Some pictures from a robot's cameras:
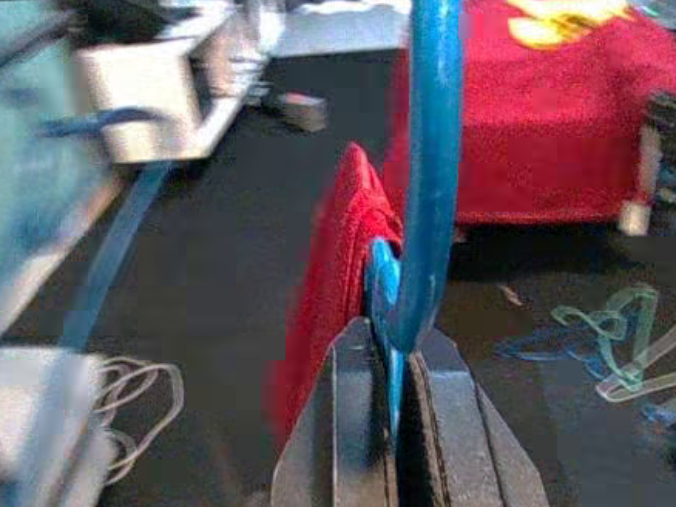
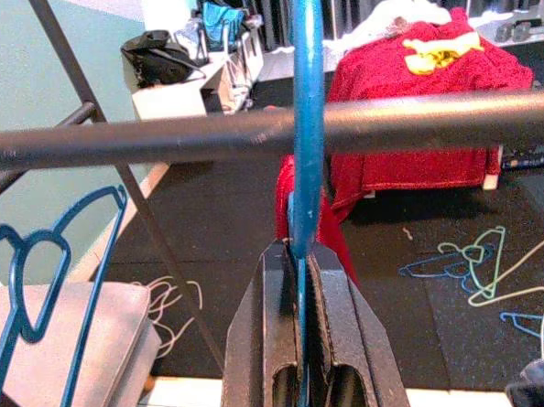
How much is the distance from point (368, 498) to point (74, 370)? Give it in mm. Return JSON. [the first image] {"answer_mm": 991}
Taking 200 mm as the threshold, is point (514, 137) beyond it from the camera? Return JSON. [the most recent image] {"answer": false}
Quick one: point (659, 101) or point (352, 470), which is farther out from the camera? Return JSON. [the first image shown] {"answer": "point (659, 101)"}
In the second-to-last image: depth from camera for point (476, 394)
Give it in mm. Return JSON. {"answer_mm": 83}
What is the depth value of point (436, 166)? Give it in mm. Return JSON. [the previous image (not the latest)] {"answer_mm": 60}
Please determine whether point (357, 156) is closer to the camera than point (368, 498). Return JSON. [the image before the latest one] {"answer": false}
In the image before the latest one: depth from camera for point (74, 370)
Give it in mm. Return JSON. {"answer_mm": 959}
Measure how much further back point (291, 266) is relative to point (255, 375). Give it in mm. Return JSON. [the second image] {"answer_mm": 21}
